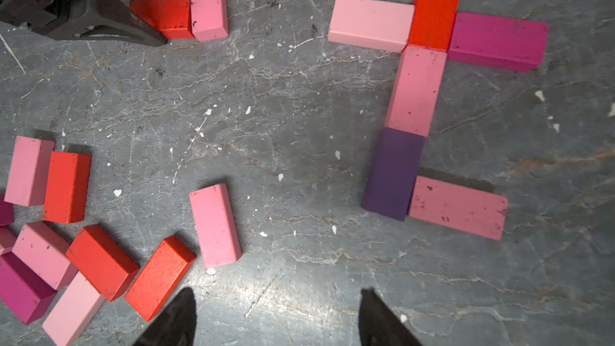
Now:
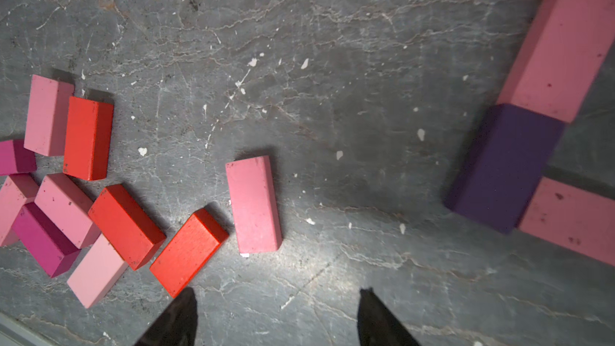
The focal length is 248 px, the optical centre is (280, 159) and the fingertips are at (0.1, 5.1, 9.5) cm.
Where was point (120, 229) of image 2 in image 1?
[96, 265]
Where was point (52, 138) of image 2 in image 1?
[33, 189]
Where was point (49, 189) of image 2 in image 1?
[27, 236]
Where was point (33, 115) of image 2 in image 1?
[15, 171]
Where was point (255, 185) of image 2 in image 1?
[215, 208]
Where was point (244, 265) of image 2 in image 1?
[211, 282]
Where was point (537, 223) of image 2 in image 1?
[420, 209]
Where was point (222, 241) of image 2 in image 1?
[190, 261]
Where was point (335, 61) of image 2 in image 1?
[270, 107]
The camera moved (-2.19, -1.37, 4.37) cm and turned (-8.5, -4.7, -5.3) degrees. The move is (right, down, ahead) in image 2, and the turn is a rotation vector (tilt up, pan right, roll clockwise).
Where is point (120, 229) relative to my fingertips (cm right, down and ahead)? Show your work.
In image 1: (96, 265)
Lens distortion: small, but non-square pixels can throw off triangulation
Estimated depth ≈ 19.5 cm
Right of the camera ≈ -12.6 cm
Down from the camera ≈ 5.2 cm
From the fingertips = (right, down, depth) - fingertips = (-12.6, 5.2, 19.5) - (0.1, 5.1, 9.5) = (-12.7, 0.1, 10.0) cm
If I closed now, would that point be between the fingertips? no
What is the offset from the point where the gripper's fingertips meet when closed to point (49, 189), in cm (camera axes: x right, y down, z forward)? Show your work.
In image 1: (27, 236)
Lens distortion: small
With the camera's turn undone = (27, 236) rotated by (8.5, 4.7, 5.3) degrees = (67, 173)
Parallax in x = 67 - 49 = 18 px
Pixels from centre = 67 - 280 = -213 px
Depth = (focal length · move right - pixels from centre · move ahead) / parallax = (248 · (-2.19) - (-213) · 4.37) / 18 = (-543.12 - (-930.81)) / 18 = 387.69 / 18 = 21.5 cm
Right of the camera ≈ -20.1 cm
Down from the camera ≈ 2.4 cm
From the fingertips = (right, down, depth) - fingertips = (-20.1, 2.4, 21.5) - (0.1, 5.1, 9.5) = (-20.2, -2.7, 12.0) cm
If I closed now, would that point be between the fingertips? no
